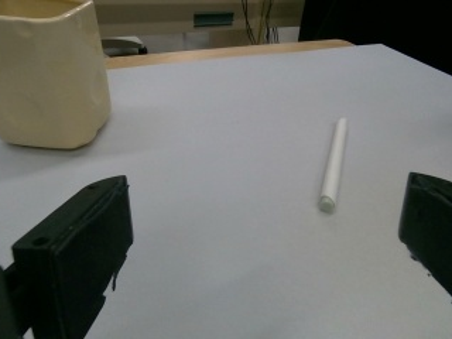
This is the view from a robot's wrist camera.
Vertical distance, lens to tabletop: 18 cm
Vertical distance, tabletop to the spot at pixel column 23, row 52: 9 cm
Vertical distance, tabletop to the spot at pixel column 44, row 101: 5 cm
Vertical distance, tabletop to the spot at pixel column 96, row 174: 0 cm
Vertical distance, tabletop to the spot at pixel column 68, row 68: 8 cm
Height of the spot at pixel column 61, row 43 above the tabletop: 10 cm
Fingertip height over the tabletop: 10 cm
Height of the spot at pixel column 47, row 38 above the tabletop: 10 cm
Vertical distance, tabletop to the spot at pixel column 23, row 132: 2 cm
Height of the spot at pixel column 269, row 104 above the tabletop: 0 cm
